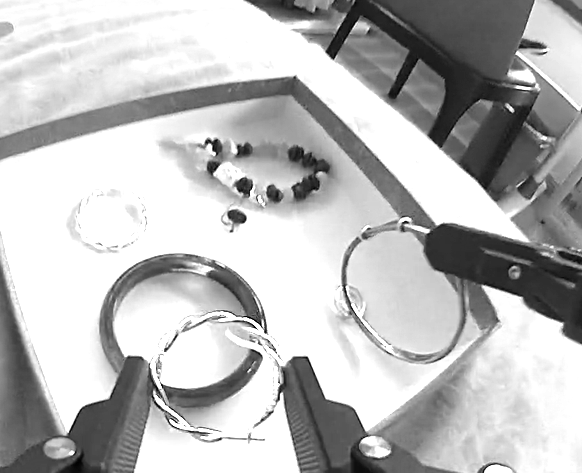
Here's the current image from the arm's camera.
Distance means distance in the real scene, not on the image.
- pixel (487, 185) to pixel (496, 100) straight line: 44.1 cm
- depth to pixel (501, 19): 71.1 cm
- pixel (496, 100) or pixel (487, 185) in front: pixel (496, 100)
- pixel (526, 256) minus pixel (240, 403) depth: -4.4 cm
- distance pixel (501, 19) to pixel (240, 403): 87.2 cm
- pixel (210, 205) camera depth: 23.7 cm
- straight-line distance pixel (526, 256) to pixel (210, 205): 16.7 cm
